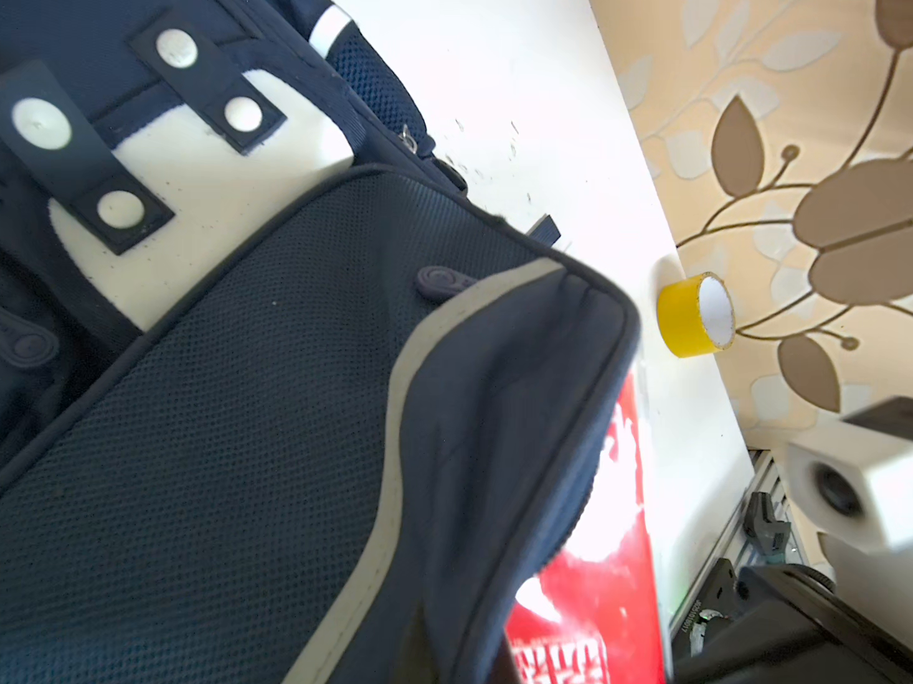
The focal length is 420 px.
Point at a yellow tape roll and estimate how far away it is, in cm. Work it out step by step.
Position in the image: (694, 307)
Endpoints: (659, 325), (732, 307)
Apparent size = √((732 - 659)² + (325 - 307)²) = 75 px
Actual size ≈ 9.3 cm
Depth = focal length × actual size / apparent size = 420 × 9.3 / 75 = 52.1 cm
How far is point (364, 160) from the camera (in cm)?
18.8
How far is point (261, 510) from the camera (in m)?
0.122
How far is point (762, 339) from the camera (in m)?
0.585
